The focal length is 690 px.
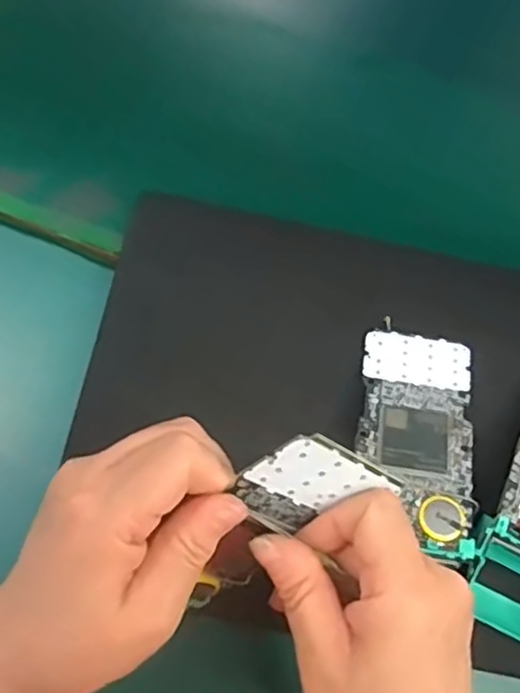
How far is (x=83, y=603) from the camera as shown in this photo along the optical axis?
253mm

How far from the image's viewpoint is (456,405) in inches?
15.97

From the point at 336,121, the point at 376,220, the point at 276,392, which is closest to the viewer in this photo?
the point at 276,392

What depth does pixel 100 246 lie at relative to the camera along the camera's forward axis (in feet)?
1.583

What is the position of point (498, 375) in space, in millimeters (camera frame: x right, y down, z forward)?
(148, 18, 416)

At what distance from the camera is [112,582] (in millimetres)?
253

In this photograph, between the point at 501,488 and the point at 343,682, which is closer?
the point at 343,682

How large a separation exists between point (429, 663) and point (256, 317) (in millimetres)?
241

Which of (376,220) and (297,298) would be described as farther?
(376,220)

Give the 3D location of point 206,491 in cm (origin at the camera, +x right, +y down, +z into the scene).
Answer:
(-2.0, 5.6, 26.9)

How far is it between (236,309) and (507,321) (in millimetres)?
175

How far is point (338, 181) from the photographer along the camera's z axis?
0.665 meters

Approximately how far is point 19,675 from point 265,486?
0.112 m

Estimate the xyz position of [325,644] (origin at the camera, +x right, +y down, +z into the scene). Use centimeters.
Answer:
(2.5, 11.3, 26.2)

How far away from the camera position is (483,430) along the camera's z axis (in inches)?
15.64

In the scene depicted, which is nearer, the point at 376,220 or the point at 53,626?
the point at 53,626

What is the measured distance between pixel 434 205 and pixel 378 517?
50.4 centimetres

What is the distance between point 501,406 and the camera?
40.5 cm

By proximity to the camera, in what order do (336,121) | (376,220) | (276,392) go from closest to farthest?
(276,392) < (376,220) < (336,121)

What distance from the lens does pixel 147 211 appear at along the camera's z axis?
440 mm

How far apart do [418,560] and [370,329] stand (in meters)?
0.195

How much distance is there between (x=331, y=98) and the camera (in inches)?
31.59

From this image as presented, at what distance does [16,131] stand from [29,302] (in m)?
0.986
